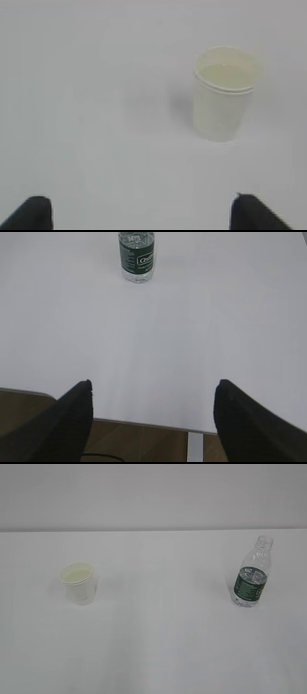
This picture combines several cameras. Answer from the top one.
[request] How far does the cup at [224, 93] extend at its longest?
A. 13.4 in
B. 2.2 in
C. 7.3 in
D. 4.0 in
[reply] D. 4.0 in
[request] the cup at [224, 93], width
A. 1.3 in
B. 3.8 in
C. 0.7 in
D. 2.2 in
[reply] D. 2.2 in
[request] Estimate the distance between the camera and the cup at [224, 93].
A. 24.9 in
B. 17.7 in
[reply] B. 17.7 in
